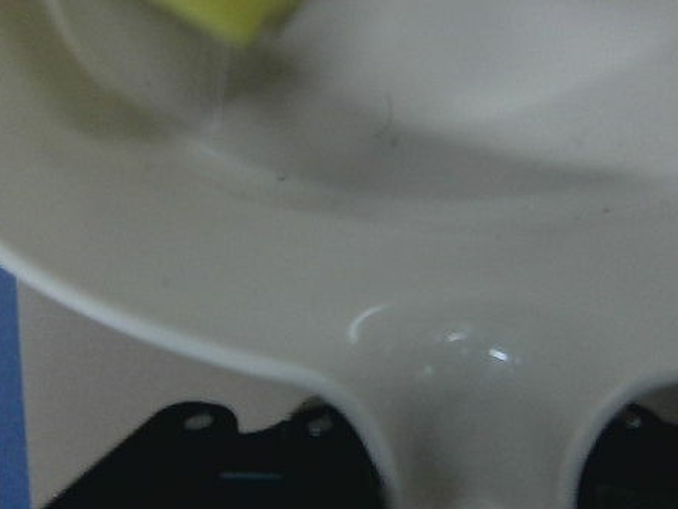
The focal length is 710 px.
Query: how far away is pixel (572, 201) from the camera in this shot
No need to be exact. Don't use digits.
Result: fifteen centimetres
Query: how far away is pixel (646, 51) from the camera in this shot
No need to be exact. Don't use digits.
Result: fourteen centimetres
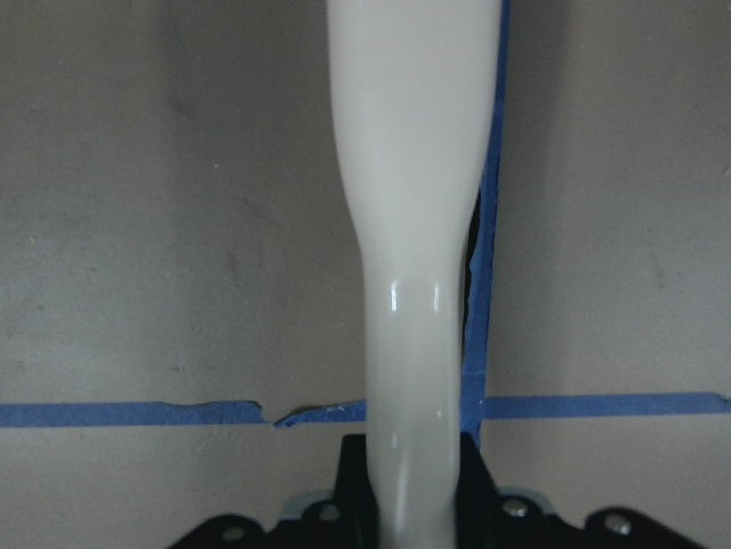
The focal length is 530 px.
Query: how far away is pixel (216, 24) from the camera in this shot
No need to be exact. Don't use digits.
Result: eighteen centimetres
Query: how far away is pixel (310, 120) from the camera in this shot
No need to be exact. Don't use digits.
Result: nineteen centimetres
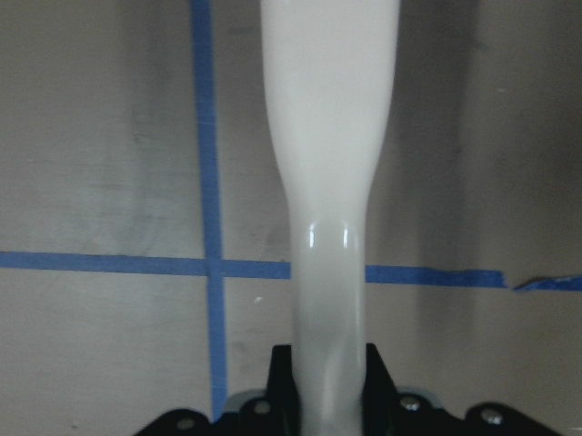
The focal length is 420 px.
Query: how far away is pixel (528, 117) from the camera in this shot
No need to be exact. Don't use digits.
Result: twenty centimetres
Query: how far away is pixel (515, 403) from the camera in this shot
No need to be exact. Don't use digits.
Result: twenty-four centimetres
